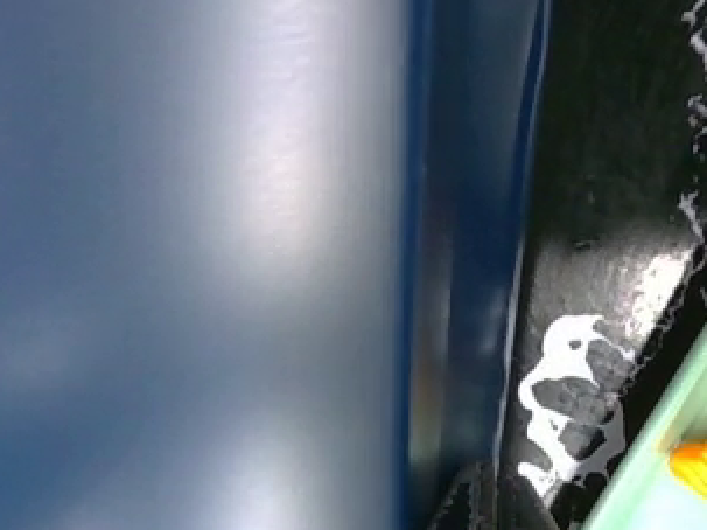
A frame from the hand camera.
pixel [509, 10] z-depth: 6.3 inches
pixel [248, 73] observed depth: 6.9 inches
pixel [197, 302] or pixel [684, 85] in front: pixel [684, 85]
